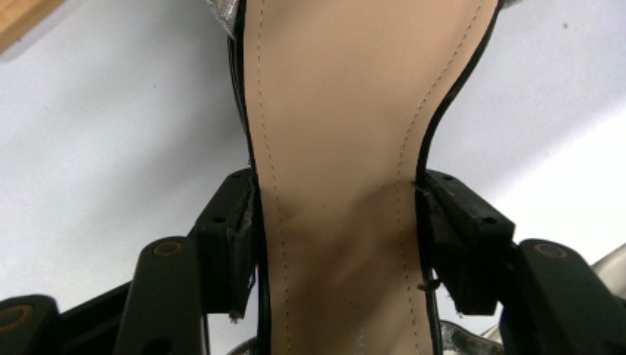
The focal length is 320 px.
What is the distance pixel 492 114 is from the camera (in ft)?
0.503

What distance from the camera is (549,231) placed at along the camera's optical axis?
173mm

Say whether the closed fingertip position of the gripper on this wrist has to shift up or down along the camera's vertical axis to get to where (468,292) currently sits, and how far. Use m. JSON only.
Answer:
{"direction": "down", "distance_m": 0.019}

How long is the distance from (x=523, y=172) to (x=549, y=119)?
0.028 metres

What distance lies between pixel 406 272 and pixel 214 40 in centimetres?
11.7

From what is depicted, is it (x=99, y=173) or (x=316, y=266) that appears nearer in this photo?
(x=316, y=266)

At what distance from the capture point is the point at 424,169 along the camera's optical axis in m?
0.093

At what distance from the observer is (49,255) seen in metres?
0.154

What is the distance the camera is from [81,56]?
0.132 meters

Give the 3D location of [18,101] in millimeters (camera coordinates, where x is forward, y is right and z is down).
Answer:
(135, -125, -32)

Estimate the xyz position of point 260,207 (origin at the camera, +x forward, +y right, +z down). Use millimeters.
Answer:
(89, -15, 8)

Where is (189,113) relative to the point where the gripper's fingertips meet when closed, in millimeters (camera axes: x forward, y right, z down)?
(28, -64, -36)

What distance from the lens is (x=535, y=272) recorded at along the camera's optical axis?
61 mm

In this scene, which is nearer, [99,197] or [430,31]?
[430,31]

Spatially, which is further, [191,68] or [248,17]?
[191,68]

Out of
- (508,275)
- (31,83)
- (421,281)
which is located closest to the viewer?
(508,275)

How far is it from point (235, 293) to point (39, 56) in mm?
135

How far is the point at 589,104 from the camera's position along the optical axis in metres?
0.156

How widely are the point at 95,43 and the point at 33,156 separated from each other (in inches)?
2.28

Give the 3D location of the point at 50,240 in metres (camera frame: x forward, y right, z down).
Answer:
(0.152, -0.125, 0.030)

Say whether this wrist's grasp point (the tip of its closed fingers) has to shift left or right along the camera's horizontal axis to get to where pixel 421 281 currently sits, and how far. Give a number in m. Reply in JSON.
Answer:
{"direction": "right", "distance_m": 0.021}

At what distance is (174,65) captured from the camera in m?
0.136

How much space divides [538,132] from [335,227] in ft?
0.426

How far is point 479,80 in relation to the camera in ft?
0.487

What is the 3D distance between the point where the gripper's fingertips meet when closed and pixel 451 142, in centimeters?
7.5

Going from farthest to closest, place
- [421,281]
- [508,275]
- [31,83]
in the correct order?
[31,83]
[421,281]
[508,275]
